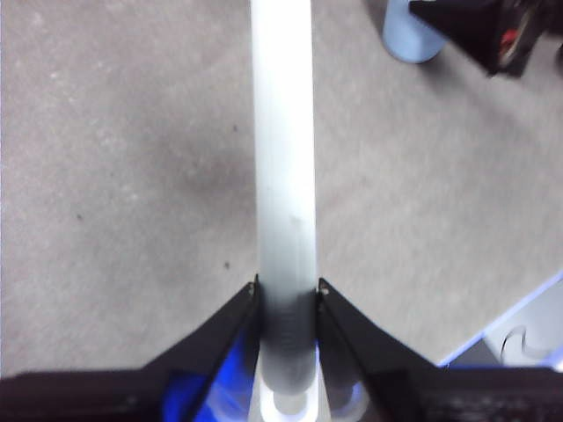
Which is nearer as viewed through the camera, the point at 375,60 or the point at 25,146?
the point at 25,146

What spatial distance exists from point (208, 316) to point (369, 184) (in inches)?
6.79

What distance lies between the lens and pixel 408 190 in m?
0.347

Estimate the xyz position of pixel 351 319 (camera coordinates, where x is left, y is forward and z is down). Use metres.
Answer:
(-0.016, 0.100, 0.027)

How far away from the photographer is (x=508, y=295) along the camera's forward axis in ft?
1.074

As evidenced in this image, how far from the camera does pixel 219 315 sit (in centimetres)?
10.3

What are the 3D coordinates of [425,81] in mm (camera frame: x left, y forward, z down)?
(-130, 380, -124)

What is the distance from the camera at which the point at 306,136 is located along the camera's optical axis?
0.115 metres

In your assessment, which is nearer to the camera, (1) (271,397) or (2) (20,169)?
(1) (271,397)

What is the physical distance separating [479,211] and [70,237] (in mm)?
339

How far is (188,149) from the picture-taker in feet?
1.130

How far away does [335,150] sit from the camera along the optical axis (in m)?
0.353

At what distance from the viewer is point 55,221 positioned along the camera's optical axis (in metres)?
0.320

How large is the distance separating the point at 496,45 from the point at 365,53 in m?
0.128

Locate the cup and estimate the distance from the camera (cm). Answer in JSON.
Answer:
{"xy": [410, 40], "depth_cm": 35.8}

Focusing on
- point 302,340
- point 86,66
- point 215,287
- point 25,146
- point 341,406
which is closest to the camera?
point 341,406

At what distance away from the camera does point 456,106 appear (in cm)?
37.4

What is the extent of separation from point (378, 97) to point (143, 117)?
0.212m
